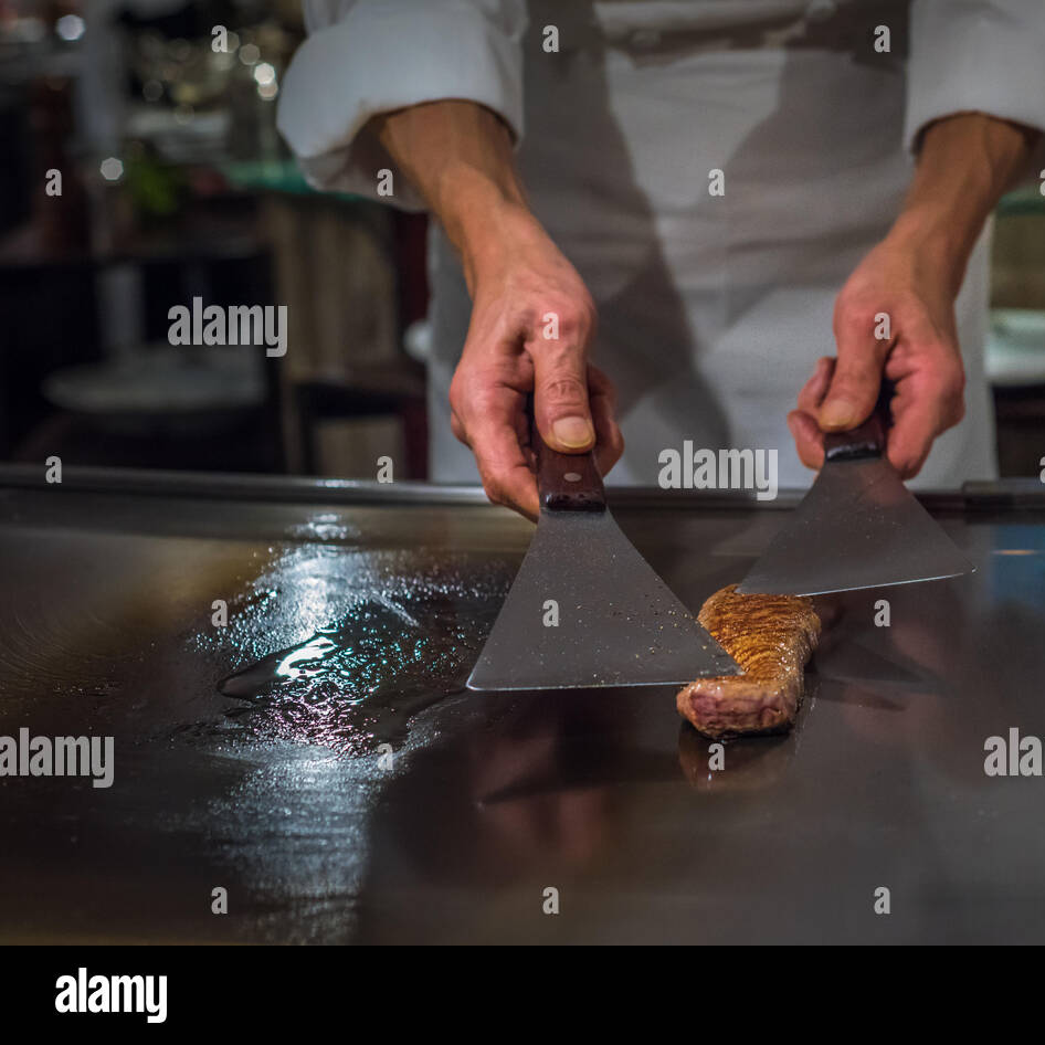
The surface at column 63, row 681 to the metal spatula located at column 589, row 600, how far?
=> 25.9 centimetres
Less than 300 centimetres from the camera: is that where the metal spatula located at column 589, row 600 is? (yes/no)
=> yes
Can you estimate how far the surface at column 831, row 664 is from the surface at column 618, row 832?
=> 19.0 centimetres
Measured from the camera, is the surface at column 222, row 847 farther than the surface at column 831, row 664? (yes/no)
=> no
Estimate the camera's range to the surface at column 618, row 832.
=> 89.5 centimetres
